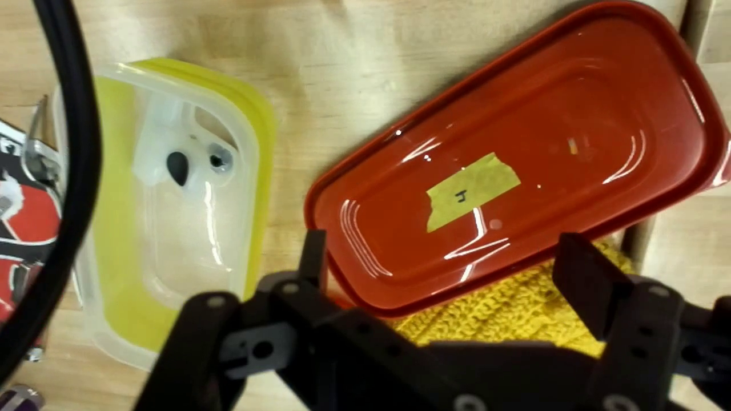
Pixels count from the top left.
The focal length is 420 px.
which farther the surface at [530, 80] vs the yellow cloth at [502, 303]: the yellow cloth at [502, 303]
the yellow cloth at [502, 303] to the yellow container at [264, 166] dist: 7.0 inches
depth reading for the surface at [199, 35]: 10.6 inches
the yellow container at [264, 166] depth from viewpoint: 10.1 inches
